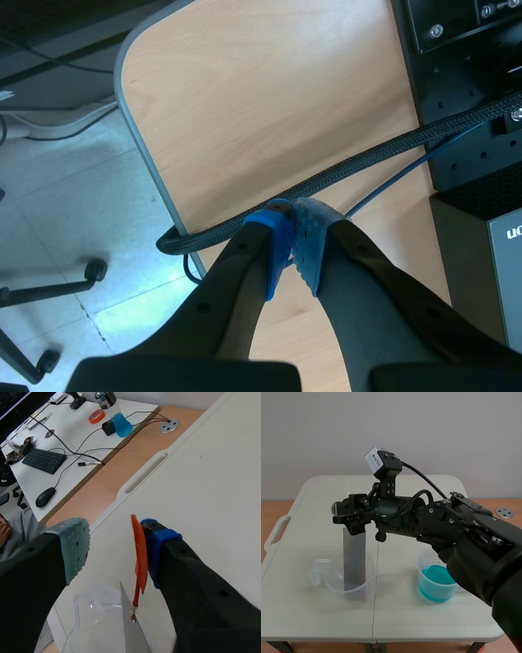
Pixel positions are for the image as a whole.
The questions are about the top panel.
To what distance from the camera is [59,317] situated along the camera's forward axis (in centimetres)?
102.9

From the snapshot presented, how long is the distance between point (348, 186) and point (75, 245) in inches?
37.53

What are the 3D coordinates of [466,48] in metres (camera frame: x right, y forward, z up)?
(0.173, 0.270, 0.131)

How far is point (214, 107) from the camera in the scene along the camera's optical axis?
0.270m

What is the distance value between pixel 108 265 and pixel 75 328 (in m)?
0.261

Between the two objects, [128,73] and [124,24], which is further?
[124,24]

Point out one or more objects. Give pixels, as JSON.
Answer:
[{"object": "black braided cable", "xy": [366, 159]}]

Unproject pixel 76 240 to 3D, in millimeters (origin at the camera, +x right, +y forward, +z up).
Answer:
(-572, 970, -114)

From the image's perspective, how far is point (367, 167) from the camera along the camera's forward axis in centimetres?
26.8

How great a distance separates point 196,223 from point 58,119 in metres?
0.819

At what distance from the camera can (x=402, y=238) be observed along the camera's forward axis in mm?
319

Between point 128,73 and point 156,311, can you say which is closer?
point 128,73

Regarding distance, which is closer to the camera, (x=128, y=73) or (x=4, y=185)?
(x=128, y=73)

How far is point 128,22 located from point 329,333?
472mm

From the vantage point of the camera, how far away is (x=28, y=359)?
0.948m

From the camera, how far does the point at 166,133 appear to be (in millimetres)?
271

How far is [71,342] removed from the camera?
1.056 meters

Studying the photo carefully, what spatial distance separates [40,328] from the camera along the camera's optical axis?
103.2 cm
